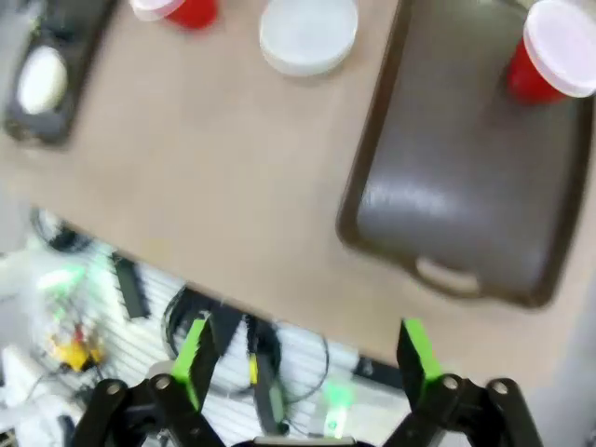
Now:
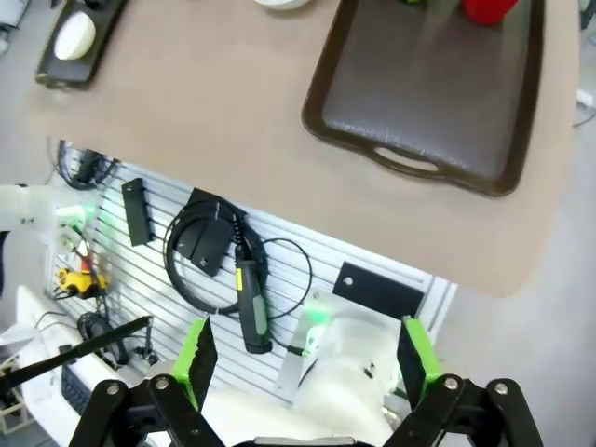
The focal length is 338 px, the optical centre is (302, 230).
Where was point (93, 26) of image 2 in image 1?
[63, 69]
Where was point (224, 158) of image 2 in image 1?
[239, 262]
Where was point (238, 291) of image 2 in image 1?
[253, 383]
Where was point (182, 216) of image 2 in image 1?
[181, 298]
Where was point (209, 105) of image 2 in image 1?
[214, 194]
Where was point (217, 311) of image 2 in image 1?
[228, 395]
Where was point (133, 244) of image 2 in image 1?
[127, 321]
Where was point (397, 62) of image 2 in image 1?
[443, 156]
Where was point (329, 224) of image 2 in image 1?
[363, 340]
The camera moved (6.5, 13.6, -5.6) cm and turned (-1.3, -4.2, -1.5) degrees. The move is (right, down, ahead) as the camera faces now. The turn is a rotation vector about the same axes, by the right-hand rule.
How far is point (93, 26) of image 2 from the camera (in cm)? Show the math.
In image 1: (63, 69)
Lens distortion: too large to triangulate
Depth ≈ 53.0 cm
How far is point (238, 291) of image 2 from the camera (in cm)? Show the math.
In image 1: (253, 383)
Lens distortion: too large to triangulate
Depth ≈ 60.5 cm
